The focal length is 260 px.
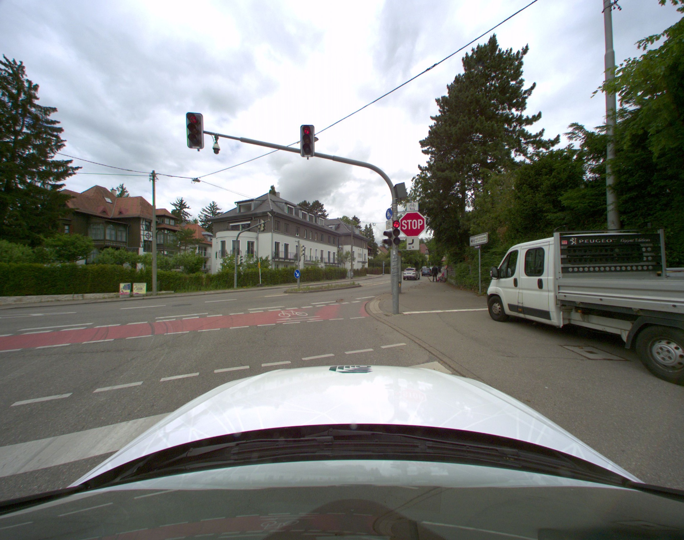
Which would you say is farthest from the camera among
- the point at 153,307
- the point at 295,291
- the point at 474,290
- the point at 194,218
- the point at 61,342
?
the point at 194,218

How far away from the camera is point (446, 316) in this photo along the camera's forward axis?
26.5 feet

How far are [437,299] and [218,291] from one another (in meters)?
19.8

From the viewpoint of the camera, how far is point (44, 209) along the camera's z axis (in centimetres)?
2897

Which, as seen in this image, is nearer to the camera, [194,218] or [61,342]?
[61,342]

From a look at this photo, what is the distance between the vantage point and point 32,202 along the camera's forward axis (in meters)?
26.3

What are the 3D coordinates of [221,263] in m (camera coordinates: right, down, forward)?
(-15.65, -0.58, 31.87)

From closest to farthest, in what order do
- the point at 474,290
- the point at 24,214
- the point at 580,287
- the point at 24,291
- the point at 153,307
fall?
the point at 580,287, the point at 153,307, the point at 474,290, the point at 24,291, the point at 24,214

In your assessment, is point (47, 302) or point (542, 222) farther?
point (47, 302)

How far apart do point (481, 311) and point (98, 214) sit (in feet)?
182

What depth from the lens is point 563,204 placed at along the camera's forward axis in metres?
7.60

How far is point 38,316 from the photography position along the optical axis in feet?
33.2

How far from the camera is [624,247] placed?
5.07 meters

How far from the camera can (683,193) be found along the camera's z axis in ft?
18.6

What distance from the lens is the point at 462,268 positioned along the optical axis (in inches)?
665

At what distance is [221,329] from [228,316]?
1813 millimetres

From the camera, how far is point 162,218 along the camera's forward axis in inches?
1777

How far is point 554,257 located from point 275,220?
116 feet

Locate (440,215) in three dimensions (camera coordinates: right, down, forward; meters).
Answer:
(7.54, -4.18, 20.58)

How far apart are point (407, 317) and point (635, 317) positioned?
16.5 feet

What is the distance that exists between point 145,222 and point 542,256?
177 ft

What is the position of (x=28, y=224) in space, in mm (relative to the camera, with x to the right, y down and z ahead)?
(-33313, -4517, 26822)

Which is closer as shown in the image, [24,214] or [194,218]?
[24,214]
